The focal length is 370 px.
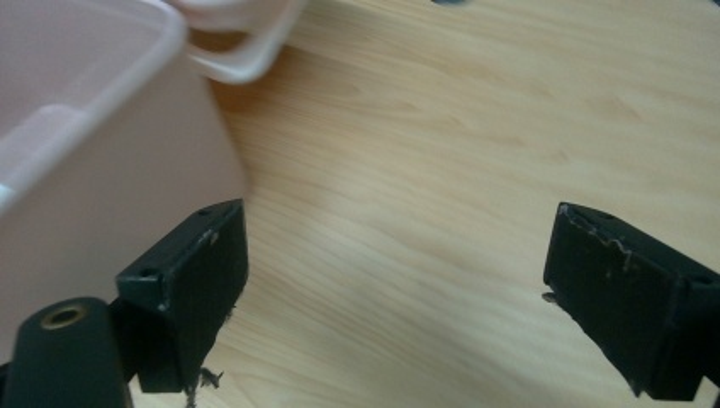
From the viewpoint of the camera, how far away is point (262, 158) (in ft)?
0.887

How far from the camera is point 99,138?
0.461ft

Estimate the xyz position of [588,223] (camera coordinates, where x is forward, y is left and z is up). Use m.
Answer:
(0.082, -0.051, -0.004)

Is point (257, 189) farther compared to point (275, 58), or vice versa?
point (275, 58)

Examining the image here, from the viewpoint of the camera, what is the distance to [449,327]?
21.0 cm

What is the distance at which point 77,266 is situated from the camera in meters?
0.154

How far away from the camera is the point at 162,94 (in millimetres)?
156

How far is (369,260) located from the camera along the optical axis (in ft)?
0.755

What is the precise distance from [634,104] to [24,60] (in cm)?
45.5

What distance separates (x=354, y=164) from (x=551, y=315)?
0.157 meters

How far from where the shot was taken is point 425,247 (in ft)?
0.767

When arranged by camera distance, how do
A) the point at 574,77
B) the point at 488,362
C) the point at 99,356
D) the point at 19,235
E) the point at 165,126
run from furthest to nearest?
the point at 574,77
the point at 488,362
the point at 165,126
the point at 19,235
the point at 99,356

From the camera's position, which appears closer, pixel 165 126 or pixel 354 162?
pixel 165 126

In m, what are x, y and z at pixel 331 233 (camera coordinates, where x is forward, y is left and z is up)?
(0.240, 0.017, -0.019)

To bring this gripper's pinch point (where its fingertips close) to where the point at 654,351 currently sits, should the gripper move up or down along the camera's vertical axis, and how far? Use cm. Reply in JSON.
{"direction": "down", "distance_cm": 1.8}

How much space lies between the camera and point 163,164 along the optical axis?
0.570 feet

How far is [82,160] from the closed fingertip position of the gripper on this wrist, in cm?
12.0

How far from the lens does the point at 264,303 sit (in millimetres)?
218

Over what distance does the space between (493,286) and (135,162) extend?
20.0 cm

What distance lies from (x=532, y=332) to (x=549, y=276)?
135 millimetres

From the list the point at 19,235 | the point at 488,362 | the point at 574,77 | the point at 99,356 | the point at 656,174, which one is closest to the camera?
the point at 99,356

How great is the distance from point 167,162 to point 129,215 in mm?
29

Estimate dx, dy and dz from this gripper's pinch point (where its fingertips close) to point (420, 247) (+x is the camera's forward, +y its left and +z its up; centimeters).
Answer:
(12.2, -3.0, -1.9)

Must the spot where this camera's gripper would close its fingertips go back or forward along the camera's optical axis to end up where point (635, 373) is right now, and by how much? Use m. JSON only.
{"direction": "back", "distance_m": 0.042}

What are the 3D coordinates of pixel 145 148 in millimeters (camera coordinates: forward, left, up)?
(161, 93, 25)

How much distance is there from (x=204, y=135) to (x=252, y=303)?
0.100 m

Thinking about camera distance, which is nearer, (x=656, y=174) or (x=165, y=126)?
(x=165, y=126)
